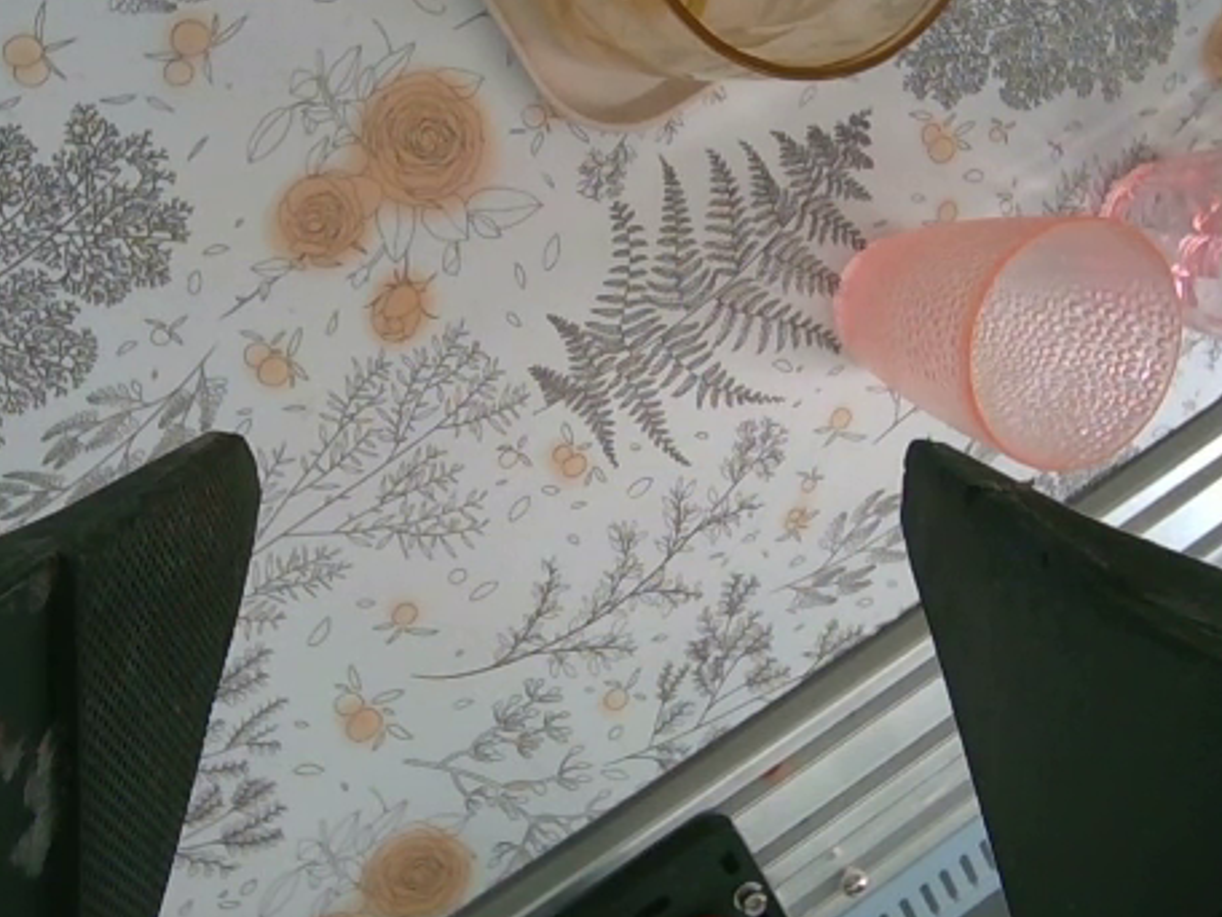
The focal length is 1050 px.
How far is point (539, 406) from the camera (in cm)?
37.0
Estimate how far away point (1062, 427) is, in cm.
32.1
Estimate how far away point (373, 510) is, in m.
0.36
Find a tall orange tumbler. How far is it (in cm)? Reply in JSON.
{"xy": [1033, 331], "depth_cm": 30.9}
